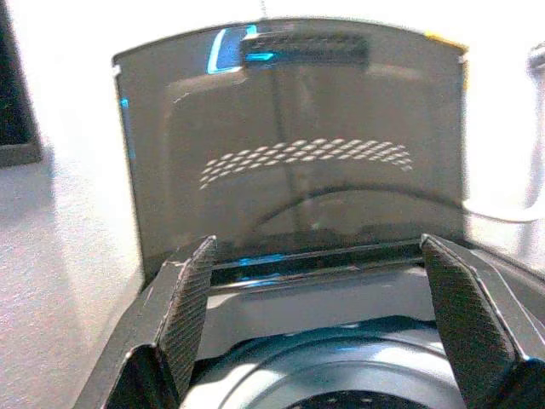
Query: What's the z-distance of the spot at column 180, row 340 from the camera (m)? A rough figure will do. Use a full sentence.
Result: The spot at column 180, row 340 lies at roughly 0.08 meters from the camera.
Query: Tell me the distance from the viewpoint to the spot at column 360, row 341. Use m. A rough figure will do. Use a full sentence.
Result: In camera coordinates, the spot at column 360, row 341 has a depth of 0.46 meters.
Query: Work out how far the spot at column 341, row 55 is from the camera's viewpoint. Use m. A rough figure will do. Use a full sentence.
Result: From the lens, the spot at column 341, row 55 is about 0.38 meters away.
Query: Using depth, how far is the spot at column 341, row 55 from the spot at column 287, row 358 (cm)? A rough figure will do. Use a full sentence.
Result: The segment joining the spot at column 341, row 55 and the spot at column 287, row 358 has a length of 38 centimeters.
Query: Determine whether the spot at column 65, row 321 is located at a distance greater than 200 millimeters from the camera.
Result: yes
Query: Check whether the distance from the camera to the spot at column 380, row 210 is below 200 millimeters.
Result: no
